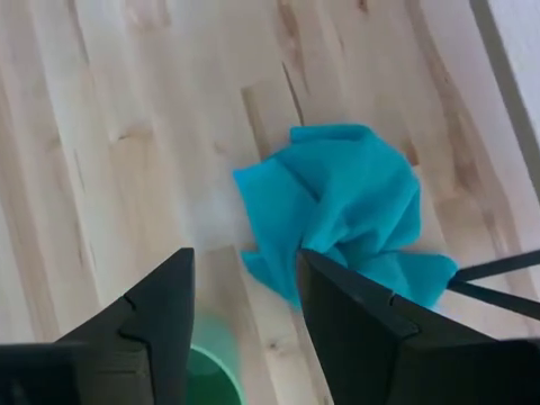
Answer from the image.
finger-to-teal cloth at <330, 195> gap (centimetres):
16.8
